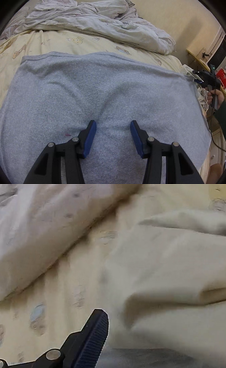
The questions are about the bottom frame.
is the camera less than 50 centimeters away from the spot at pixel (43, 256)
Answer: yes
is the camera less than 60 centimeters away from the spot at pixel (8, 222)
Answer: yes
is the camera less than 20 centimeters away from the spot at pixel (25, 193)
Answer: no
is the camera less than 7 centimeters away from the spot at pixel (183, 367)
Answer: no
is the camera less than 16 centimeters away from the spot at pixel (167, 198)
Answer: no
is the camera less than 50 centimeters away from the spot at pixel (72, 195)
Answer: yes
